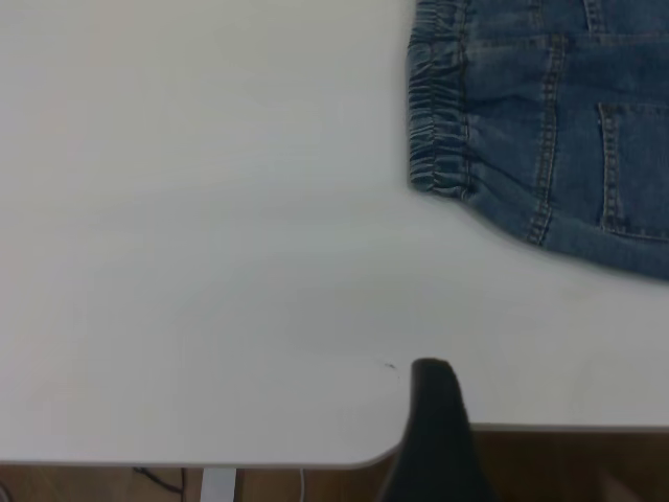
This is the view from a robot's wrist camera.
the camera and pixel [210, 176] more than 50 cm apart?
A: Yes B: No
B
What is the depth value of pixel [528, 108]?
A: 16.3 cm B: 33.6 cm
B
Find out if pixel [27, 240] is farther than 15 cm from the camera
A: No B: Yes
B
I need to know if pixel [15, 127] is closer than 25 cm to the camera.
A: Yes B: No
B
please estimate depth for pixel [421, 247]
A: 31.7 cm B: 19.0 cm C: 11.4 cm D: 52.9 cm
A
Checking: how far is pixel [421, 247] from pixel [271, 45]?
A: 16.3 cm B: 30.2 cm C: 56.0 cm
A
How far away from the viewer does pixel [271, 45] sit?
A: 178.8 cm B: 38.7 cm C: 384.3 cm D: 83.1 cm
B
